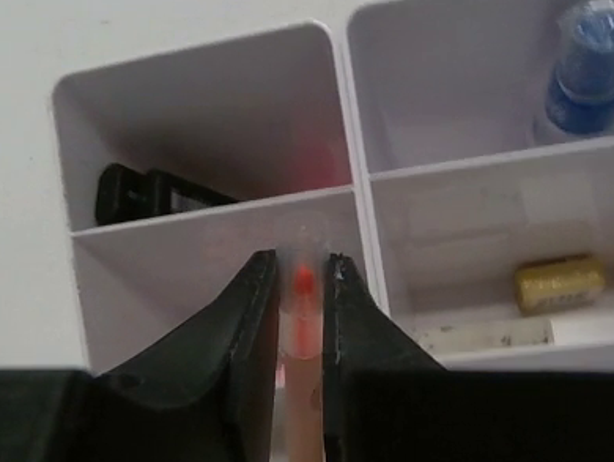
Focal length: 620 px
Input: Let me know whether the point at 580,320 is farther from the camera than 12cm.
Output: Yes
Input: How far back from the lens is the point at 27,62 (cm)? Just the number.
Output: 40.6
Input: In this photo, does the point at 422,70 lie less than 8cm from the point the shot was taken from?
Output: No
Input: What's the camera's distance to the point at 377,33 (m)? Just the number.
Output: 0.188
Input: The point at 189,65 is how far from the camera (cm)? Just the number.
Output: 19.6
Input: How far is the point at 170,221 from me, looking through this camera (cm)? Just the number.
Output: 19.2
